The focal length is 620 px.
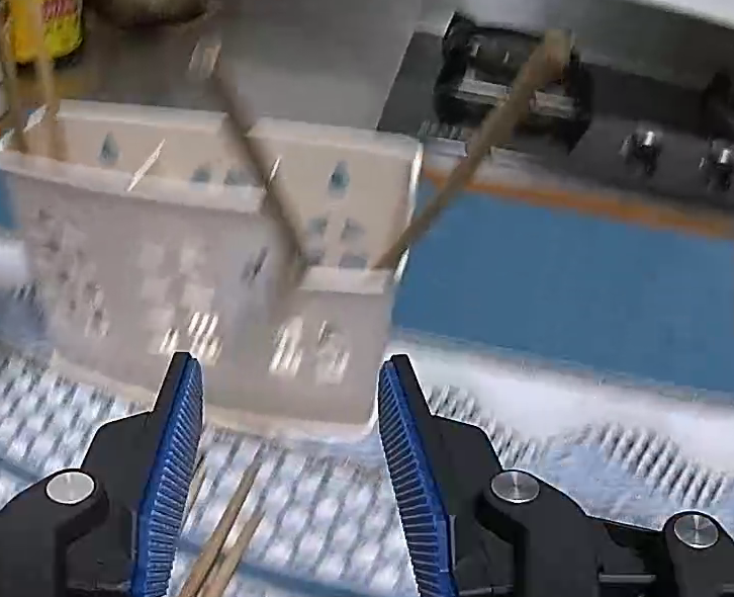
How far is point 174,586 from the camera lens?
0.254 metres

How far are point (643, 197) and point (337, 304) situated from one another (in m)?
0.475

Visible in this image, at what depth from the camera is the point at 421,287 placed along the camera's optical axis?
0.425 meters

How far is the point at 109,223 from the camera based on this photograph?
25.2 centimetres

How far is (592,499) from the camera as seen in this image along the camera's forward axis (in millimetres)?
307

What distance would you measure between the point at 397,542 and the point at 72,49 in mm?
787

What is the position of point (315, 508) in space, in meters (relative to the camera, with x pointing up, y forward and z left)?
(-0.103, 0.294, 0.023)

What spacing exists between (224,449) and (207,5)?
92.0 centimetres

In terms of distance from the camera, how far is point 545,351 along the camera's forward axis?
38.9 centimetres

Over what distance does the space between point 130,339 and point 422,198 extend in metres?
0.268

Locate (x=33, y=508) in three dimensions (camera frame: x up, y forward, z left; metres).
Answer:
(-0.030, 0.073, 0.044)

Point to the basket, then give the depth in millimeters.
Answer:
[206, 257], 256 millimeters

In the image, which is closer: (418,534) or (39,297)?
(418,534)

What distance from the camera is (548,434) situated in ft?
1.112

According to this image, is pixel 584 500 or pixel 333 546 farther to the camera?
pixel 584 500

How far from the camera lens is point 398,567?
0.272 m

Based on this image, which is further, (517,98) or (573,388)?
(573,388)

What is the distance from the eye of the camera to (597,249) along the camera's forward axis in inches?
17.85
